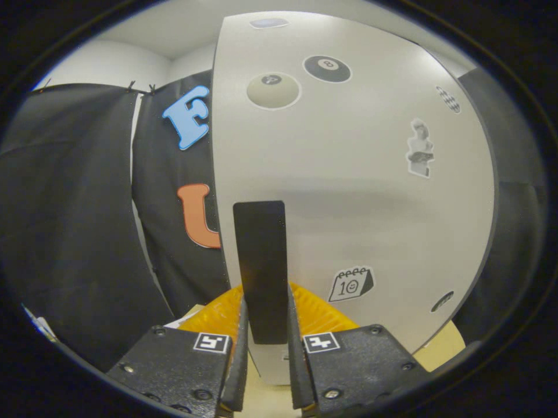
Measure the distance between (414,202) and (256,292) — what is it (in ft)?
0.560

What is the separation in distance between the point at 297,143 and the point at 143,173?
923 mm

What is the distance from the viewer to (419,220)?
15.7 cm

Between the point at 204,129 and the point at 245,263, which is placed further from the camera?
the point at 204,129

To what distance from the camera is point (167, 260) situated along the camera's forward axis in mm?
766

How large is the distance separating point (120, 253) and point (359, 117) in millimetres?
976

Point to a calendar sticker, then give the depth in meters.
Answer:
(351,284), 0.170 meters

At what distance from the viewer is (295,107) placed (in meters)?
0.150

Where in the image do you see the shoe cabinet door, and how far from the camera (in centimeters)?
(351, 191), 15.8 centimeters

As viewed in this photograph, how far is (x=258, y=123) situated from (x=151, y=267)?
99.2 cm

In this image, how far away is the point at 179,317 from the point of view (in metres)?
0.794

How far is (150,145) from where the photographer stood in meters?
0.760

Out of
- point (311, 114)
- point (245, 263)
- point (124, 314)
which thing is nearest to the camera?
point (245, 263)

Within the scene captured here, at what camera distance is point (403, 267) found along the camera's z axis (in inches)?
6.50

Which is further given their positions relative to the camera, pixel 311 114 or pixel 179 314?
pixel 179 314

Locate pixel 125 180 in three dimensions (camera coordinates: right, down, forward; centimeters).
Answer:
(-74.4, -17.0, 70.0)

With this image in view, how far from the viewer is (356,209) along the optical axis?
159mm

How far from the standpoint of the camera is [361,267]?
0.547 feet

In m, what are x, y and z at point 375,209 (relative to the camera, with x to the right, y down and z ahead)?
(0.089, 0.000, 0.159)
